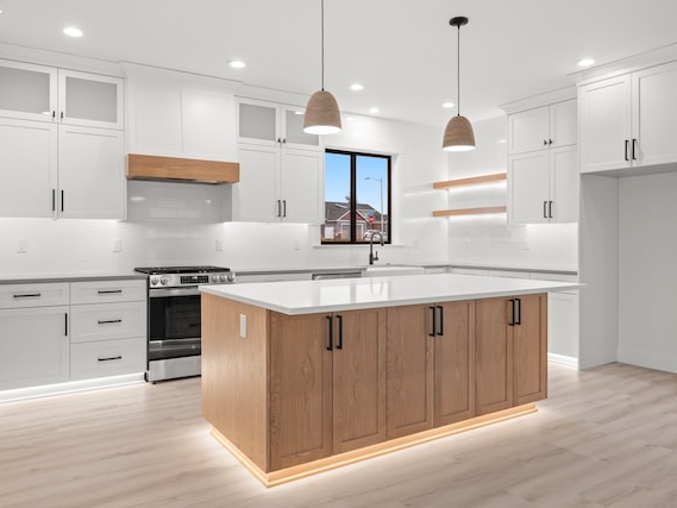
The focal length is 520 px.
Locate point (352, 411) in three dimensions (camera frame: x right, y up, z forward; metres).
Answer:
(0.07, -0.82, 2.74)

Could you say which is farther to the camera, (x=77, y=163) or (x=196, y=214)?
(x=196, y=214)

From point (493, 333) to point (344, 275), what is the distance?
7.88 feet

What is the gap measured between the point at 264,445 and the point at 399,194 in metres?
4.57

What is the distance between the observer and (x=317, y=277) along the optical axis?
534 cm

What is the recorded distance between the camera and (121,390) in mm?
4139

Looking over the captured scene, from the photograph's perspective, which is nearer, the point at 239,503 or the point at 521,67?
the point at 239,503

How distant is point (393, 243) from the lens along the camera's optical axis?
6644 mm

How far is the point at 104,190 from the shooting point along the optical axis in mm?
4403

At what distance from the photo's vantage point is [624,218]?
518 centimetres

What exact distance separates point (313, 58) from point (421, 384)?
2846mm

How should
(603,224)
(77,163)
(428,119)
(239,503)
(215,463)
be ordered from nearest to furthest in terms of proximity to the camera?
(239,503), (215,463), (77,163), (603,224), (428,119)

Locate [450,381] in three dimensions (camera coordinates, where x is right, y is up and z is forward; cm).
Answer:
(66, -76, 312)

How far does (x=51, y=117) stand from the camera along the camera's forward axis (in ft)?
13.7

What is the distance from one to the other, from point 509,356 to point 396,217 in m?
3.45

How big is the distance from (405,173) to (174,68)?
123 inches

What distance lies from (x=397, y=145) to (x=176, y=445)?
4.61 metres

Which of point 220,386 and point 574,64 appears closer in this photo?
point 220,386

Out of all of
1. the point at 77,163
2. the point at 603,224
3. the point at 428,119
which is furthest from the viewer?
the point at 428,119

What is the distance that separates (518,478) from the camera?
8.71 feet

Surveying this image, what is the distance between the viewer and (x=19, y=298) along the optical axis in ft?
12.6

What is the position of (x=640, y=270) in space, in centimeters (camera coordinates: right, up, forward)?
(289, -16, 506)

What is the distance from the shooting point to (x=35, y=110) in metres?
4.12
